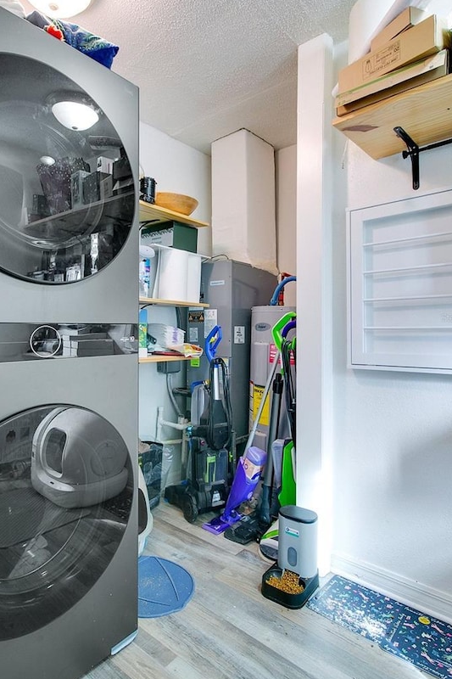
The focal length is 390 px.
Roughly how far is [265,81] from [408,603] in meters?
2.64

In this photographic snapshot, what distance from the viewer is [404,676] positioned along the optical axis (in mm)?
1364

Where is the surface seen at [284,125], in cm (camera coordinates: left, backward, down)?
(-40, -264, -147)

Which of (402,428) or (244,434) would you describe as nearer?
(402,428)

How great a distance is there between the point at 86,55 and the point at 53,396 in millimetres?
1066

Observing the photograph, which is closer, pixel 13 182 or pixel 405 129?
pixel 13 182

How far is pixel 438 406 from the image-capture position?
1649 mm

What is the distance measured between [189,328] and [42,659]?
6.43ft

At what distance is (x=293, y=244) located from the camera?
2.98 meters

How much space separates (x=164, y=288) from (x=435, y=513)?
1.74 m

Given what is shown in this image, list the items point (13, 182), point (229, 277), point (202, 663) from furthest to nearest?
point (229, 277) → point (202, 663) → point (13, 182)

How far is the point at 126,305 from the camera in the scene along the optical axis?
1.32 meters

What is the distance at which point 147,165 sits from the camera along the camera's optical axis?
8.77 feet

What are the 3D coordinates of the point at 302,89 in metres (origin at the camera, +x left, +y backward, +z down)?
(-0.37, -1.87, -1.22)

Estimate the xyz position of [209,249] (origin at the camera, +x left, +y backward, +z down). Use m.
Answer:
(0.13, -3.11, -0.73)

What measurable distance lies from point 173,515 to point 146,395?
2.48 feet

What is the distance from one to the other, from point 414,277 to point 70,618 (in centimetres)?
174

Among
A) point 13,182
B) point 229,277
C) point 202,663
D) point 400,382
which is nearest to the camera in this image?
point 13,182

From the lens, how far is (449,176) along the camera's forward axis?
1585 mm

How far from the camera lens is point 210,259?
280cm

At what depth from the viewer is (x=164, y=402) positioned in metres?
2.83

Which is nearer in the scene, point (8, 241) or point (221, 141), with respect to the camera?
point (8, 241)

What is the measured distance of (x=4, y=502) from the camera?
105 centimetres
